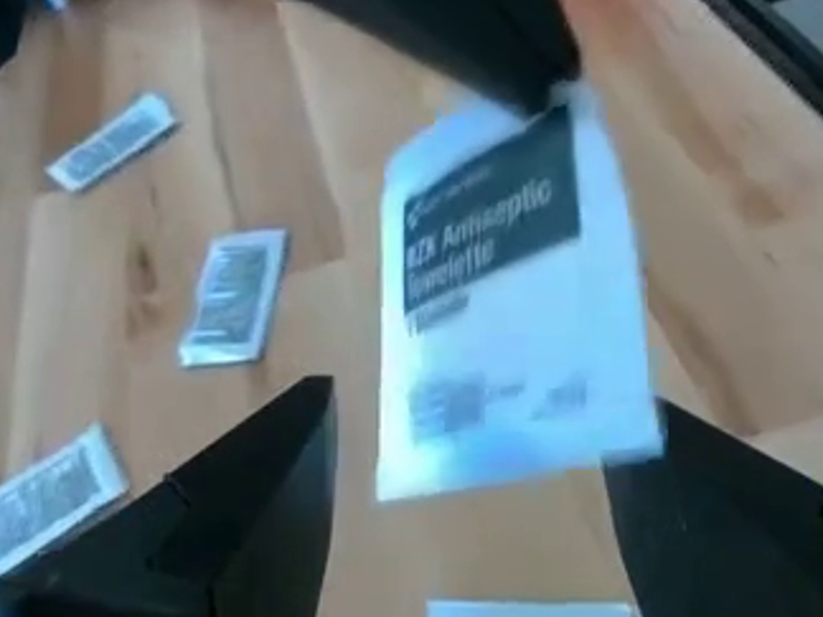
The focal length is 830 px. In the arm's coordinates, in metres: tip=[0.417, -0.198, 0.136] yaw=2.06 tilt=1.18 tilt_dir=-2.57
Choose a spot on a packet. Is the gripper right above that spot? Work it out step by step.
Packet: at (514, 328)
Going straight down, the gripper lands at: (486, 427)
Gap right in the picture ≈ 0.006 m
Gap up in the picture ≈ 0.007 m
Picture right, in the arm's axes = (cos(yaw), sin(yaw)) = (cos(2.06), sin(2.06)) = (-0.470, 0.883)
Picture up, in the arm's axes = (-sin(yaw), cos(yaw)) = (-0.883, -0.470)
Move = gap right × picture right + gap up × picture up = 0.006 × (-0.470, 0.883) + 0.007 × (-0.883, -0.470) = (-0.009, 0.002) m
Target = tip + move = (0.417, -0.198) + (-0.009, 0.002) = (0.408, -0.196) m
Length of the move = √((-0.009)² + 0.002²) = 0.009 m
Lined up (within 0.02 m)? 0.009 < 0.02, so yes
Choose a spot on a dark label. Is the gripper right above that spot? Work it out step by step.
Dark label: at (496, 212)
Going straight down, the gripper lands at: (486, 427)
Gap right in the picture ≈ 0.005 m
Gap up in the picture ≈ 0.024 m
Picture right, in the arm's axes = (cos(yaw), sin(yaw)) = (cos(2.06), sin(2.06)) = (-0.470, 0.883)
Picture up, in the arm's axes = (-sin(yaw), cos(yaw)) = (-0.883, -0.470)
Move = gap right × picture right + gap up × picture up = 0.005 × (-0.470, 0.883) + 0.024 × (-0.883, -0.470) = (-0.024, -0.007) m
Target = tip + move = (0.417, -0.198) + (-0.024, -0.007) = (0.393, -0.205) m
Length of the move = √((-0.024)² + (-0.007)²) = 0.025 m
Lined up (within 0.02 m)? 0.025 ≥ 0.02, so no
